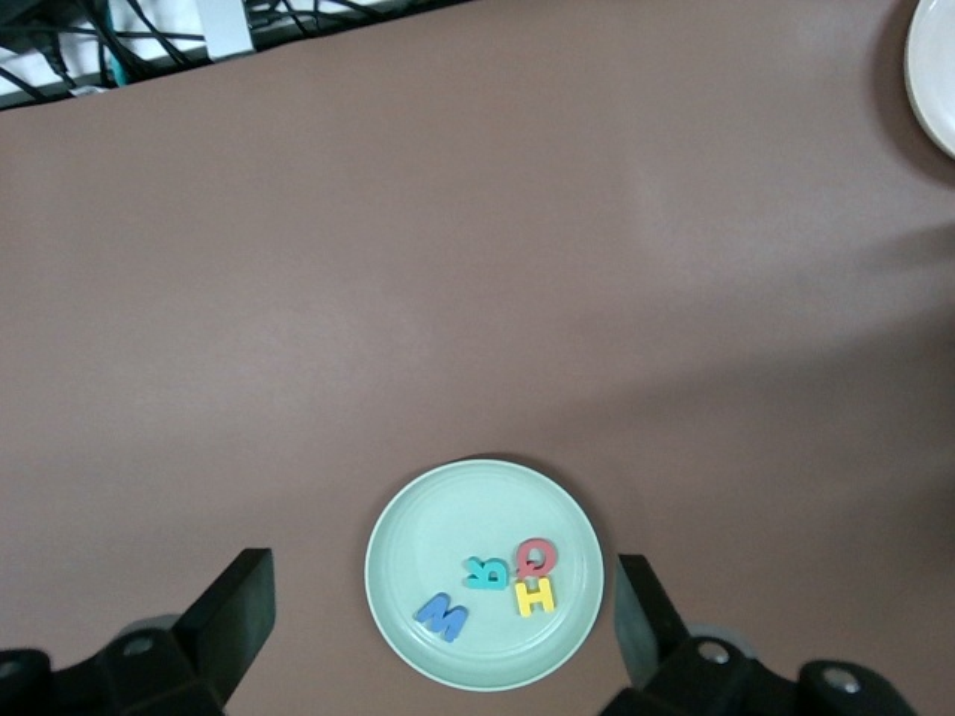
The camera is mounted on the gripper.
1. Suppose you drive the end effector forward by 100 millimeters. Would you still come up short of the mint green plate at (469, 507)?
Yes
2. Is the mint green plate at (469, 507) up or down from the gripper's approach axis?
Down
